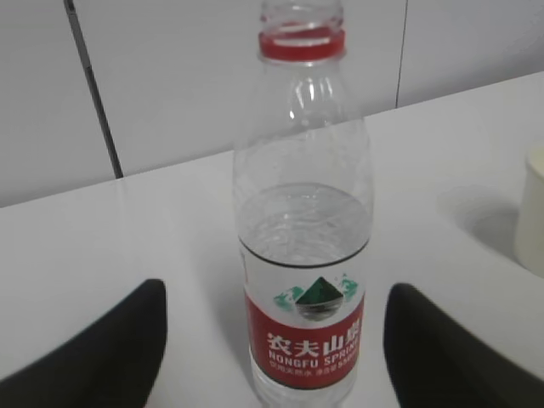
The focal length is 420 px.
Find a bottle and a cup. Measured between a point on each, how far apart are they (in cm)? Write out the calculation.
Bottle: at (303, 191), depth ≈ 16.2 cm
Cup: at (529, 233), depth ≈ 31.2 cm
Offset across the image ≈ 18.1 cm
Depth offset = 31.2 - 16.2 = 15.0 cm
Straight-line distance = √(offset across the image² + depth offset²) = √(18.1² + 15.0²) = 23.5 cm
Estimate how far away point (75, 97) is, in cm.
42.6
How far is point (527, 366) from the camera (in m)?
0.257
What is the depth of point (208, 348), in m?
0.281
